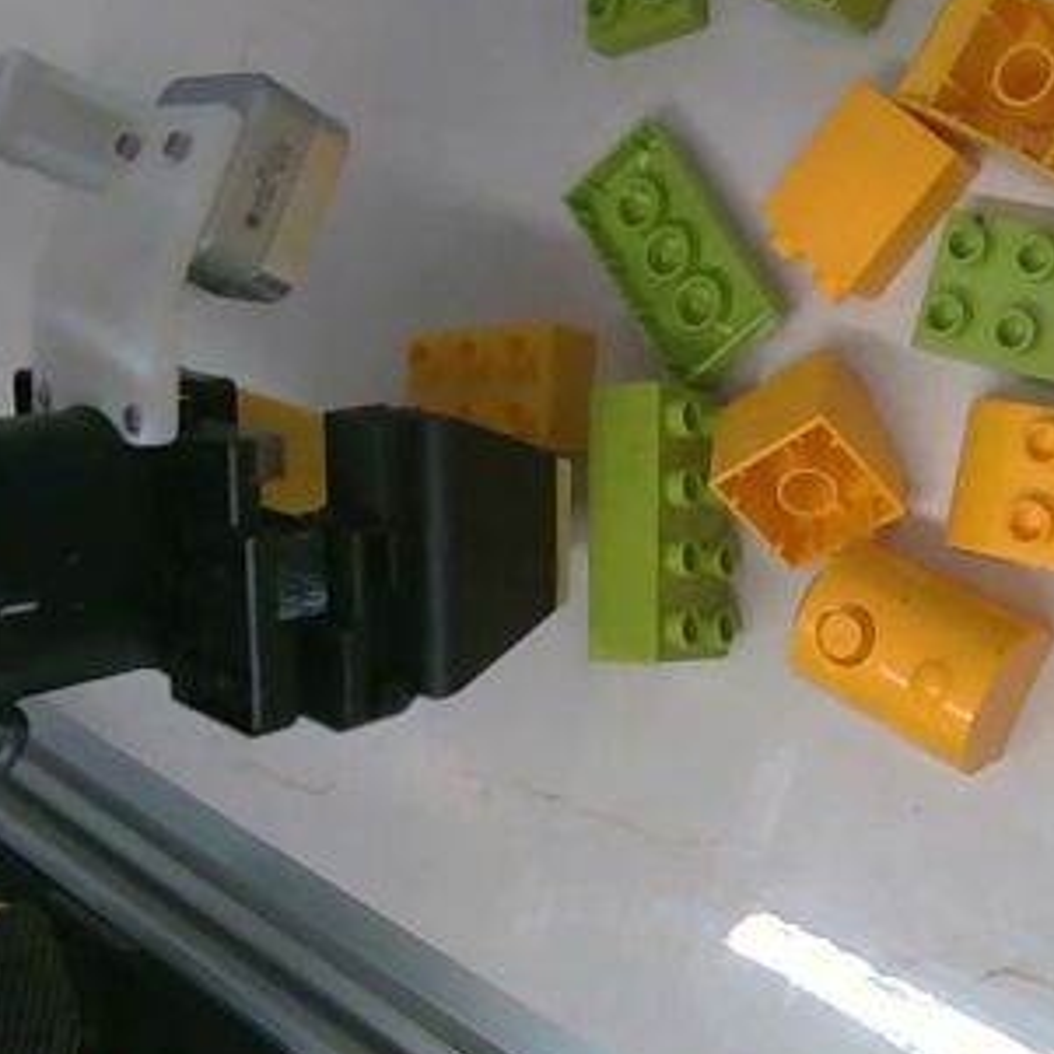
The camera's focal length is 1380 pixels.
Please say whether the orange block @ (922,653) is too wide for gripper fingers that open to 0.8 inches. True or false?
true
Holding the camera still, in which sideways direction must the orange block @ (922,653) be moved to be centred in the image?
left
